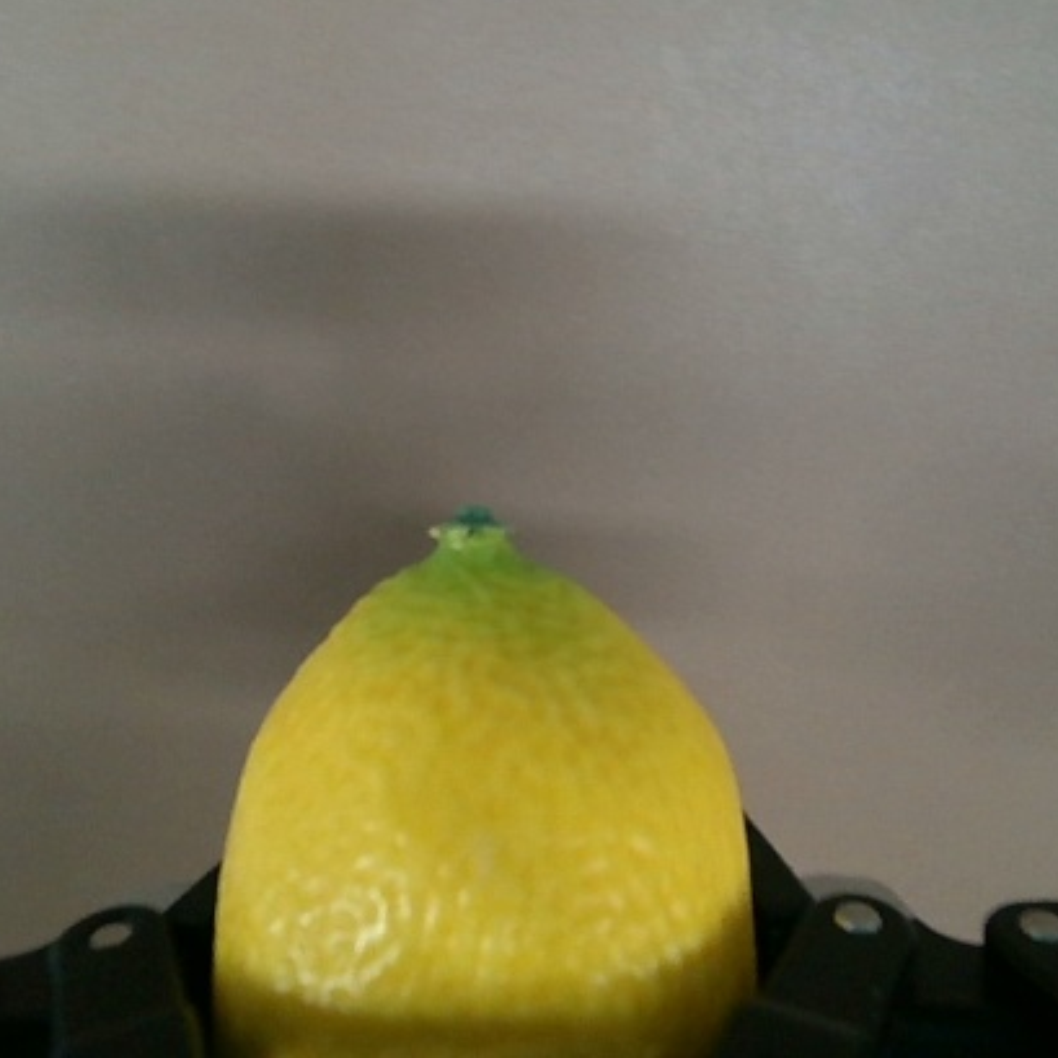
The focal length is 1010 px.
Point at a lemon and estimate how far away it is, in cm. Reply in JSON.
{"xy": [487, 857], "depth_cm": 9.3}
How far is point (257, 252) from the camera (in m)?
0.271
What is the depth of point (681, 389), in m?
0.276
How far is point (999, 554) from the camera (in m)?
0.285
